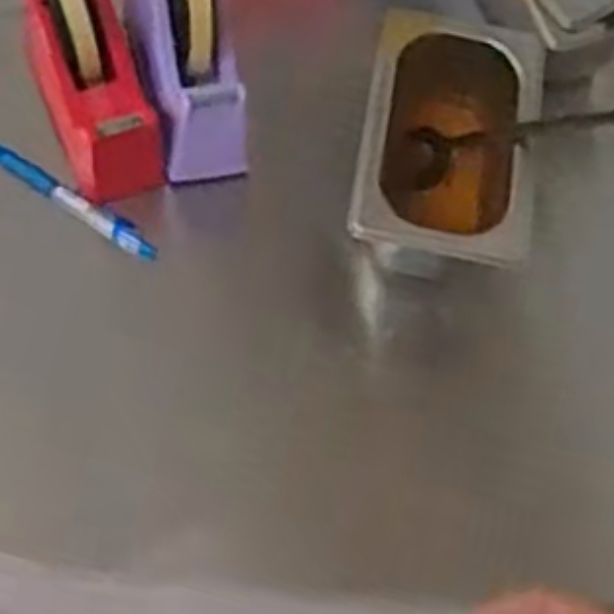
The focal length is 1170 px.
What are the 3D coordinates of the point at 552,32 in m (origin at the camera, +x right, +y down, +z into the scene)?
(0.167, -0.188, 0.793)

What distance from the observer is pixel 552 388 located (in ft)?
3.041

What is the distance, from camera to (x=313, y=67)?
0.954m

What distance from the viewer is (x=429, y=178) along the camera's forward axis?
0.796 meters

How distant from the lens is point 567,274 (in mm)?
921

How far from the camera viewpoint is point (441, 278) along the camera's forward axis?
81.0 cm

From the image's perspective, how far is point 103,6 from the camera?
79.0 cm

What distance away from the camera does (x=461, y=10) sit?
925 mm

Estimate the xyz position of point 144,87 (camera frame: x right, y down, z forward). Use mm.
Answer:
(-115, -156, 818)

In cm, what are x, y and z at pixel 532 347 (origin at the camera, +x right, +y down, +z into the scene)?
(17.4, 3.0, 92.4)

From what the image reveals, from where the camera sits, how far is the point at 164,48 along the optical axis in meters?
0.798

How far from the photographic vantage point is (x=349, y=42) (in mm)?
946
